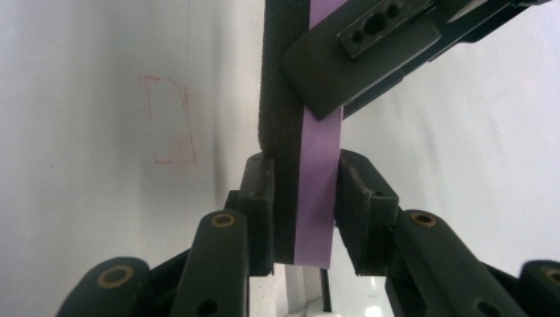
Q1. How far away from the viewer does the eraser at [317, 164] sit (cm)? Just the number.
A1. 9.3

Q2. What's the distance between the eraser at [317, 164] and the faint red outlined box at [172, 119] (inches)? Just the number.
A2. 3.5

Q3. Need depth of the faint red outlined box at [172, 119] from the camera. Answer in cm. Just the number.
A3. 14.8

